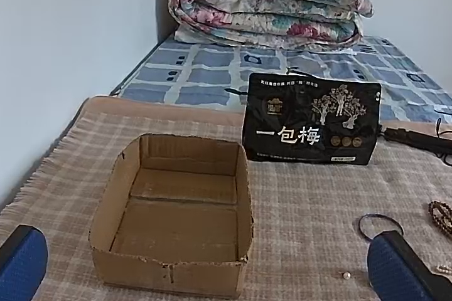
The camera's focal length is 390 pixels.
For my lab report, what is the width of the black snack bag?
~145 millimeters
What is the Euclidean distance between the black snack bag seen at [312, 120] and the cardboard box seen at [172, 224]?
~299 millimeters
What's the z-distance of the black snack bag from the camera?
~638 millimeters
